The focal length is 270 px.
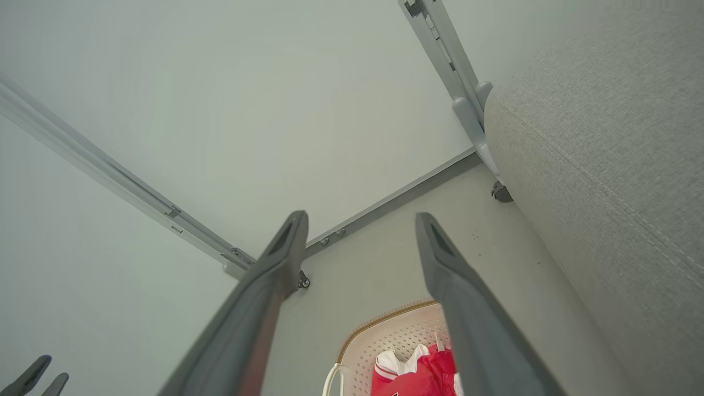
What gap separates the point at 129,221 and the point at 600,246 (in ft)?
3.412

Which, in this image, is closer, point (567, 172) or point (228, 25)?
point (567, 172)

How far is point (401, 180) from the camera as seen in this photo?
0.878 meters

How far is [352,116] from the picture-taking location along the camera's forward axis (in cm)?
76.5

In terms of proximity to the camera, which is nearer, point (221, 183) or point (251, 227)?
point (221, 183)

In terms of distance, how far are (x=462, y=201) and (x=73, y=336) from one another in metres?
1.019

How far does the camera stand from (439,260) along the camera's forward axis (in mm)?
86

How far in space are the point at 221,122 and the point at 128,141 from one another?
31.9 centimetres

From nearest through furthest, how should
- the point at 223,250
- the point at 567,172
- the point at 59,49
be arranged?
1. the point at 567,172
2. the point at 59,49
3. the point at 223,250

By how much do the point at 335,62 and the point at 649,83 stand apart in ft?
1.968

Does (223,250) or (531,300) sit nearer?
(531,300)

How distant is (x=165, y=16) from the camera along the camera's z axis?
2.075ft

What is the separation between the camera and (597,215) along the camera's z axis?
236mm

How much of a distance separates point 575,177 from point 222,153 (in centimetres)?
86.1

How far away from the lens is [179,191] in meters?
0.936

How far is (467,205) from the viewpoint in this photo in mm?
759

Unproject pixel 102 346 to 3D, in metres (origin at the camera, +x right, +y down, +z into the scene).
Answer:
(-0.590, 0.356, 0.616)

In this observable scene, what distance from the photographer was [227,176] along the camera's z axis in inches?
35.23

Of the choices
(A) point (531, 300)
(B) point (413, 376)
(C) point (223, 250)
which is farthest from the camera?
(C) point (223, 250)

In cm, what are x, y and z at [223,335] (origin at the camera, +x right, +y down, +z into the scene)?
(-2.9, 3.2, 6.1)

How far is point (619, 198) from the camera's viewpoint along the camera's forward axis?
0.218 metres

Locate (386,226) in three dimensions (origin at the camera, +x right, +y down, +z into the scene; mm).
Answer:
(125, 104, 935)

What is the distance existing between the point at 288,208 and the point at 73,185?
0.598 m
